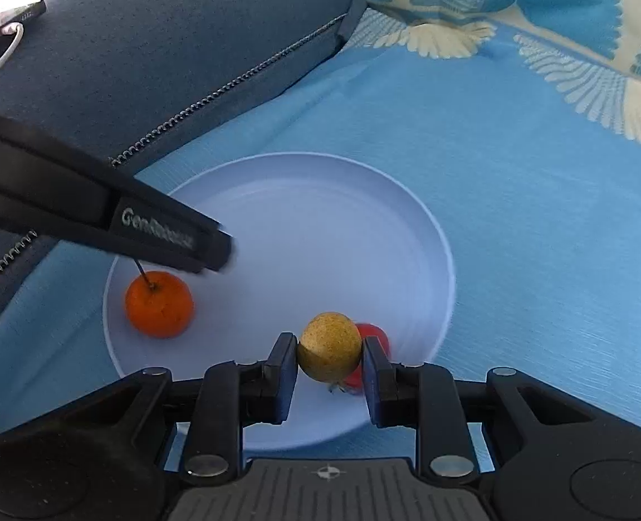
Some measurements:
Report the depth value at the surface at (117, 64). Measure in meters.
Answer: 0.259 m
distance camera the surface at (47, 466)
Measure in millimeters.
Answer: 51 mm
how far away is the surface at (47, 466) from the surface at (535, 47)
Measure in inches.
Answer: 20.9 in
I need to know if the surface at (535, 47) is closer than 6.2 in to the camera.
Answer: No
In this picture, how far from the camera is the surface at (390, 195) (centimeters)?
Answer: 25.7 cm
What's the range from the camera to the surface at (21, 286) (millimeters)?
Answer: 230 mm
